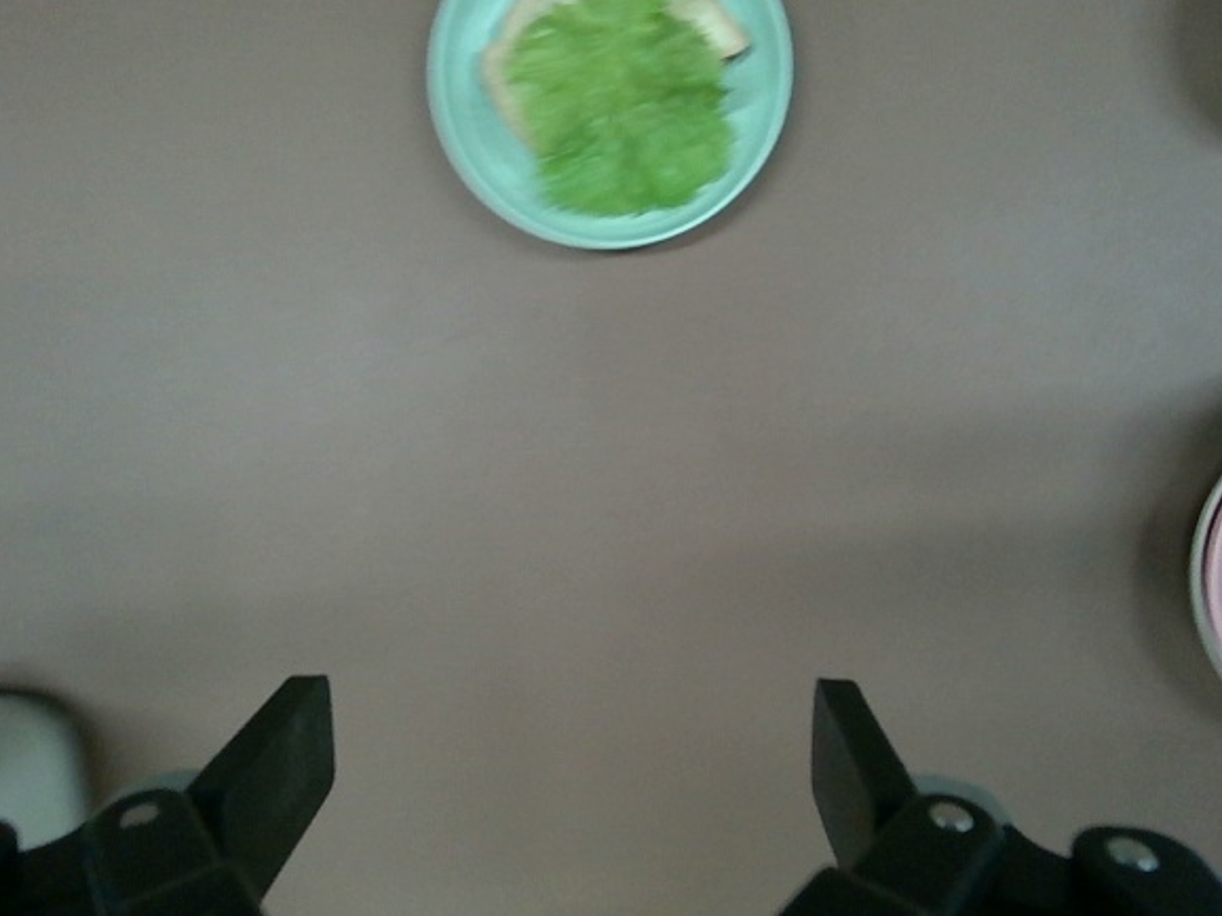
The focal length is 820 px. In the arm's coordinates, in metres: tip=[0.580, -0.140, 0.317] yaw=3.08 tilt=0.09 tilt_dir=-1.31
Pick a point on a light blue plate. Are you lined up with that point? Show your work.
Light blue plate: at (492, 161)
Going straight down, the gripper lands at: (623, 524)
Offset right in the picture ~ -0.069 m
Offset up in the picture ~ 0.209 m
Picture right, in the arm's axes = (cos(yaw), sin(yaw)) = (cos(3.08), sin(3.08)) = (-0.998, 0.062)
Picture up, in the arm's axes = (-sin(yaw), cos(yaw)) = (-0.062, -0.998)
Move = offset right * picture right + offset up * picture up = -0.069 * (-0.998, 0.062) + 0.209 * (-0.062, -0.998) = (0.056, -0.213) m
Target = tip + move = (0.580, -0.140) + (0.056, -0.213) = (0.636, -0.353) m
Distance to move = sqrt(0.056**2 + (-0.213)**2) = 0.220 m
Lined up (within 0.02 m)? 0.220 >= 0.02, so no
